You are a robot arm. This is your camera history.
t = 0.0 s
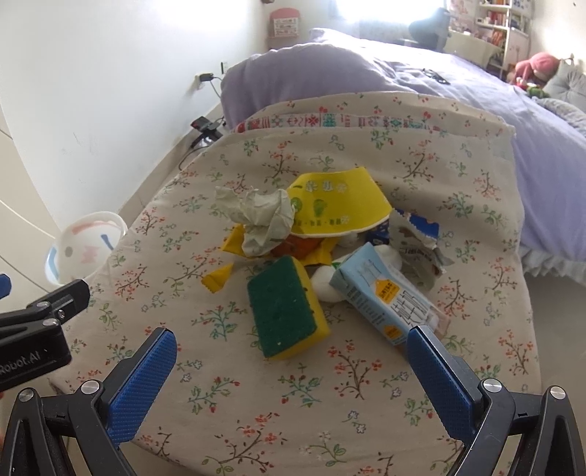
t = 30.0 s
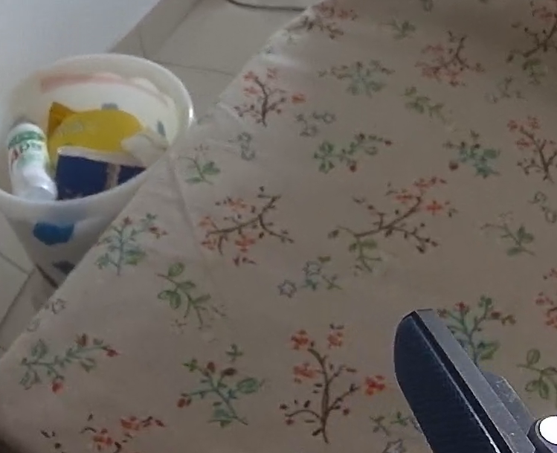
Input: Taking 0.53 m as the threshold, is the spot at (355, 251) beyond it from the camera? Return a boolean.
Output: false
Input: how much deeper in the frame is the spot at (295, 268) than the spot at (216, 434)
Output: 0.046 m
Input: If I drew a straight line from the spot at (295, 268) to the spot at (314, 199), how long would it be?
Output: 0.044 m
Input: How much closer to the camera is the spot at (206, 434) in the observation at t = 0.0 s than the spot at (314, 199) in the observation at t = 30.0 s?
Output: 0.116 m
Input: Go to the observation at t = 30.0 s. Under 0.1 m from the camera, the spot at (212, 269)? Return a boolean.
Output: false
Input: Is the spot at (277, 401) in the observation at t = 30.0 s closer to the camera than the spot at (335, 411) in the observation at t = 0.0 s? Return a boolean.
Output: false
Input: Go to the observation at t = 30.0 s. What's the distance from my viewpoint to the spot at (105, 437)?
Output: 0.207 m
